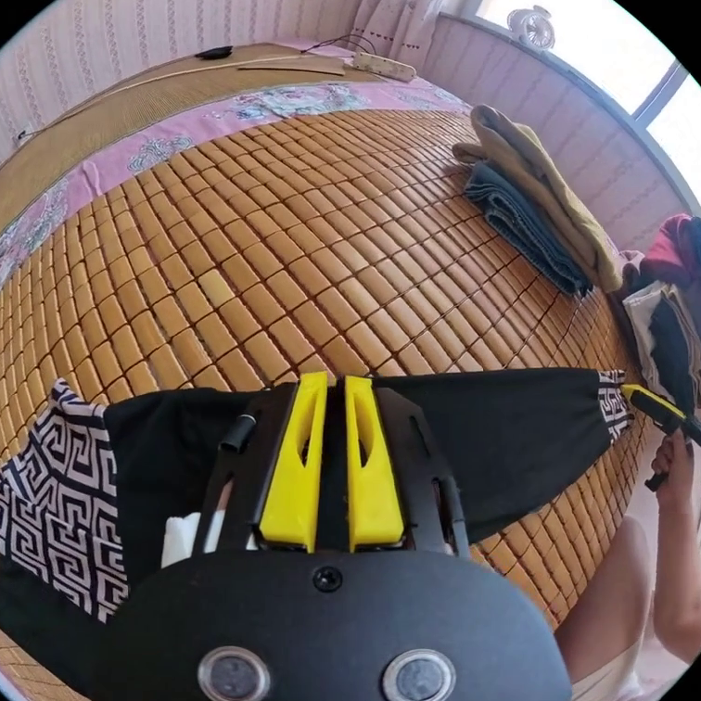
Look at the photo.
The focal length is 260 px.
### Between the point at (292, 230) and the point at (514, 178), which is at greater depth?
point at (514, 178)

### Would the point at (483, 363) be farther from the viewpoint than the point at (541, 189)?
no

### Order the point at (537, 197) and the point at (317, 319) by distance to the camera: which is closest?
point at (317, 319)

